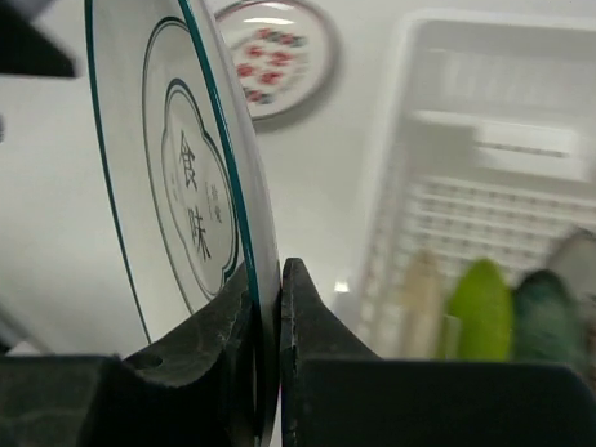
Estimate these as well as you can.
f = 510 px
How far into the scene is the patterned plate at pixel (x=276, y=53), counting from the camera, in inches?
~25.7 inches

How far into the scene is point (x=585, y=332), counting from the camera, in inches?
~13.8 inches

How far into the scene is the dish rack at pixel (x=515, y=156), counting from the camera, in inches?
~19.9 inches

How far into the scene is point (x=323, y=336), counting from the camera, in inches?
~3.4 inches

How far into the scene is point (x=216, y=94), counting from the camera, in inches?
~4.2 inches

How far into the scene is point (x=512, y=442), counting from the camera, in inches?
~1.2 inches

